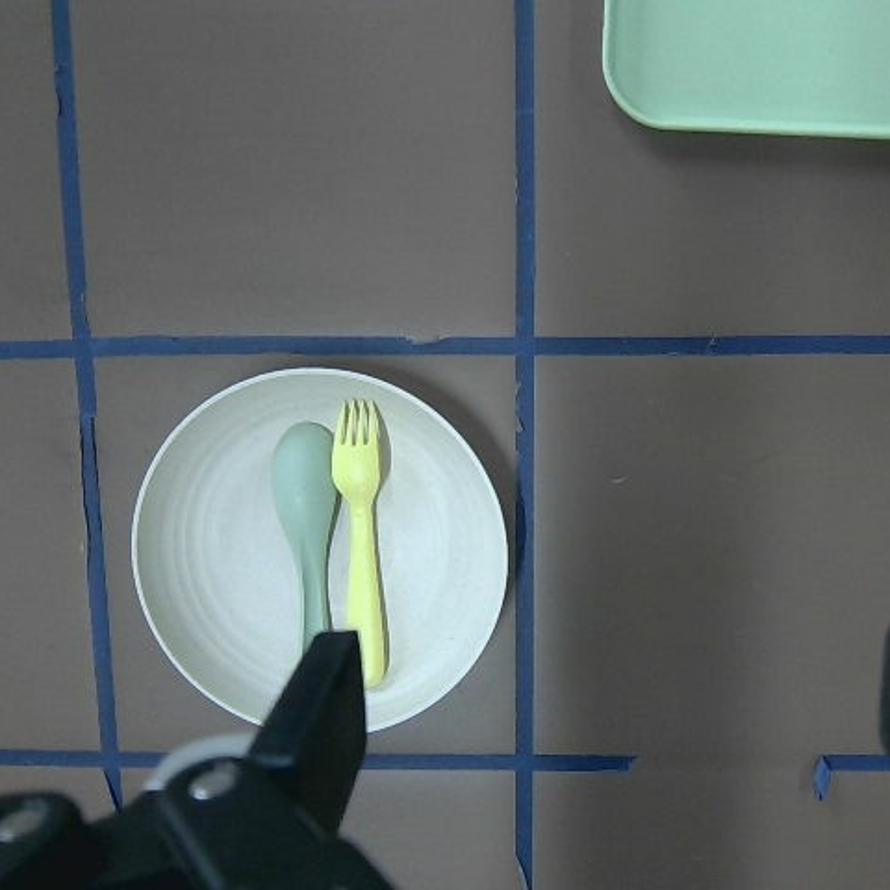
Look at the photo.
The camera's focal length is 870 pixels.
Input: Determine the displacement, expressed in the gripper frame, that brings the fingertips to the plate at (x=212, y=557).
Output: 8.2 inches left, 3.5 inches down, 11.8 inches forward.
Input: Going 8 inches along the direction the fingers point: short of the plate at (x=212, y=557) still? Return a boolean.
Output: True
